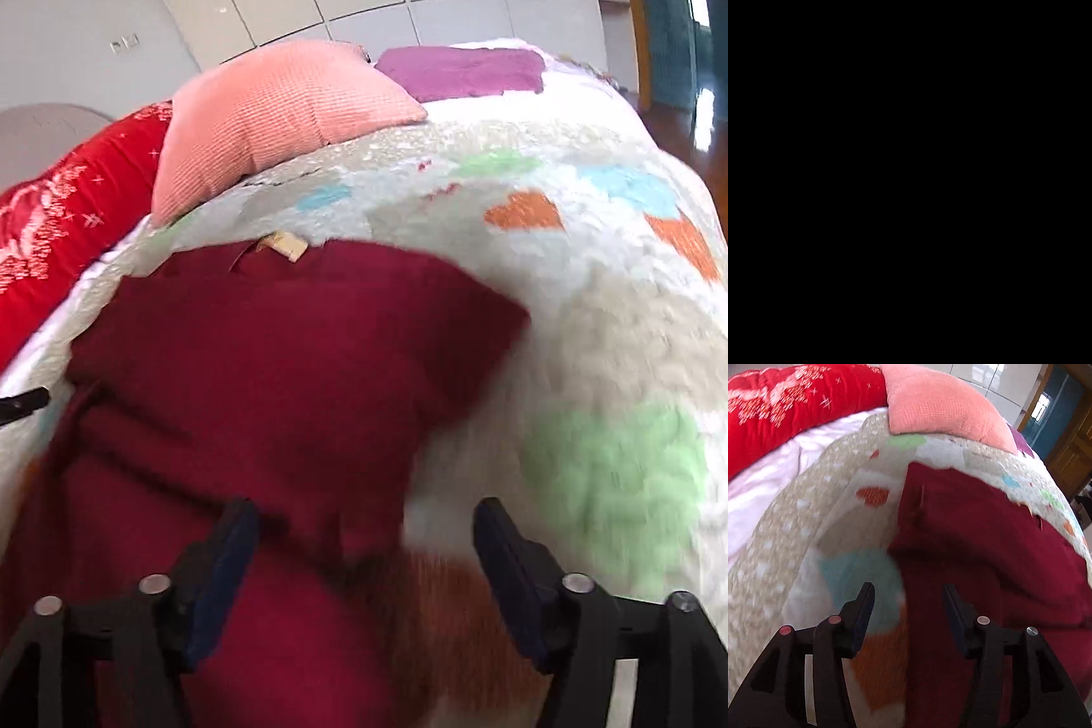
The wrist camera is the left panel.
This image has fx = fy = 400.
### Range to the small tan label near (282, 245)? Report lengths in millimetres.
~321 mm.

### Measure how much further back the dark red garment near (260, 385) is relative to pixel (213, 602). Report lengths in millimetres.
~146 mm.

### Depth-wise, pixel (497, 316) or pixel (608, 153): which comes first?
Pixel (497, 316).

